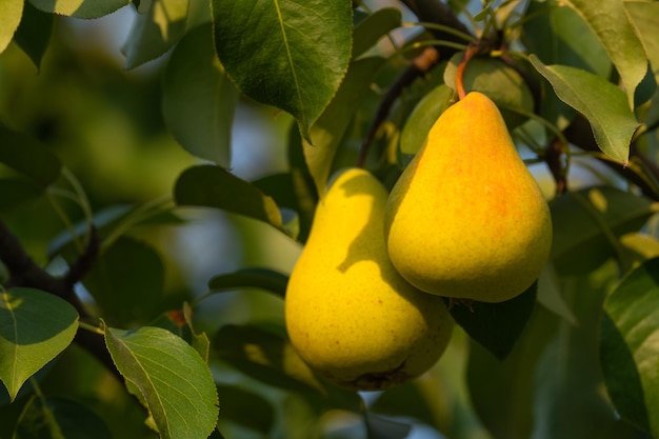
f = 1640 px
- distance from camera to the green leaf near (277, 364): 33 in
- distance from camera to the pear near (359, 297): 28 in
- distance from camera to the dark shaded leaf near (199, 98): 33 in
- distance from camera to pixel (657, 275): 31 in
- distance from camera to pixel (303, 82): 27 in
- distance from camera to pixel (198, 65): 33 in
